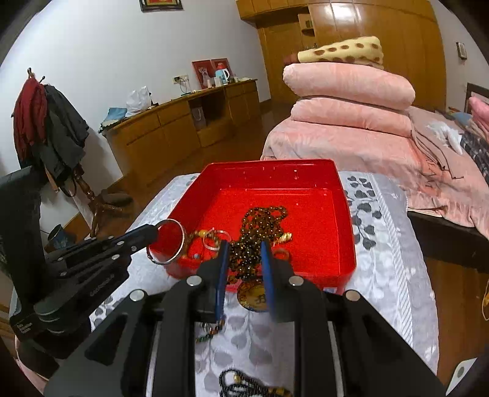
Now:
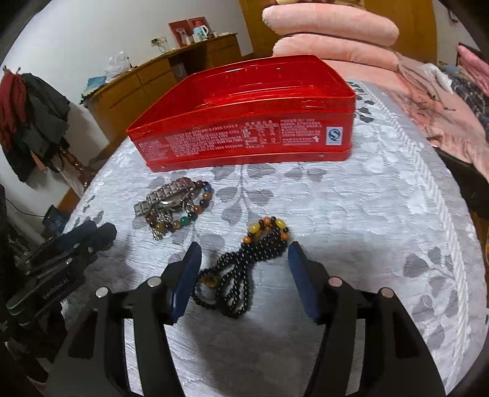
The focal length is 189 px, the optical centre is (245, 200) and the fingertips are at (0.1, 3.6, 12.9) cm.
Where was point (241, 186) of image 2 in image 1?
[248, 318]
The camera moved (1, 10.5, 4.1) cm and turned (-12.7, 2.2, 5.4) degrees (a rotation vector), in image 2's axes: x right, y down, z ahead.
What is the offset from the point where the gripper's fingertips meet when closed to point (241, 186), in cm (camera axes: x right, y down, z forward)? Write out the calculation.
Same point in image 1: (248, 318)
Lens distortion: too large to triangulate
Depth by eye ≈ 17.3 cm
Right of the camera = (x − centre x) × depth / focal length = (241 − 245) × 17.3 / 189 = -0.4 cm
Down from the camera = (y − centre y) × depth / focal length = (186 − 200) × 17.3 / 189 = -1.3 cm
From the fingertips = (right, down, depth) − fingertips = (-0.4, -1.3, 17.3) − (0.1, 3.6, 12.9) = (-0.5, -4.9, 4.4) cm
Between the fingers? no
